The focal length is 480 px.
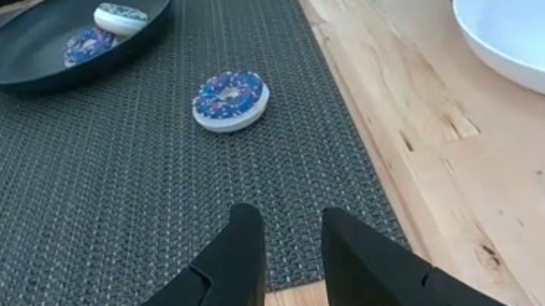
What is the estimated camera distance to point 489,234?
21.0 centimetres

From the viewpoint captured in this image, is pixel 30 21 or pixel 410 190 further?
pixel 30 21

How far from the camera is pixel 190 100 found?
1.103 feet

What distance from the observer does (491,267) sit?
198 mm

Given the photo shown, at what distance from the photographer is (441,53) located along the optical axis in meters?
0.31

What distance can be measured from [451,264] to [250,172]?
11.4 cm

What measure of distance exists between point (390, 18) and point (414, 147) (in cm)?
14.2

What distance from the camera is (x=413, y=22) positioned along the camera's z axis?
350 millimetres

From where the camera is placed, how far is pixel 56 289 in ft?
0.77

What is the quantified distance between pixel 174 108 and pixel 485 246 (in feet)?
0.71

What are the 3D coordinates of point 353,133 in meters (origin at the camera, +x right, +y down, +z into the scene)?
(0.045, -0.011, 0.275)

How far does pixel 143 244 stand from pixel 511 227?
0.567 feet

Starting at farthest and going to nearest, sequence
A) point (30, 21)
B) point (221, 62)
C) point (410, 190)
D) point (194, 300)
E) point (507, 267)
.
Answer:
point (30, 21)
point (221, 62)
point (410, 190)
point (507, 267)
point (194, 300)

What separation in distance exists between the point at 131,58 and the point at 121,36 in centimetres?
3.0

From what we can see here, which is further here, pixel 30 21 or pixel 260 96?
pixel 30 21

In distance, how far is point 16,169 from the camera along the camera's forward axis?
12.61 inches

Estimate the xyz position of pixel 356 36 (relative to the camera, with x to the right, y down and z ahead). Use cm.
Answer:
(6.1, -8.5, 35.3)

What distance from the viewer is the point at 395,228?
222 millimetres

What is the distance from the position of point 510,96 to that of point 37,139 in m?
0.31

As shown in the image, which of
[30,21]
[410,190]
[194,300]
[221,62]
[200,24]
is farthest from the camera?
[30,21]

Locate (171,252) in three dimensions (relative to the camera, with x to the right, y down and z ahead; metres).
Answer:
(-0.051, 0.049, 0.239)

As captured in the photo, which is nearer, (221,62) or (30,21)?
(221,62)

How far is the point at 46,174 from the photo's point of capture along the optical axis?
309 mm
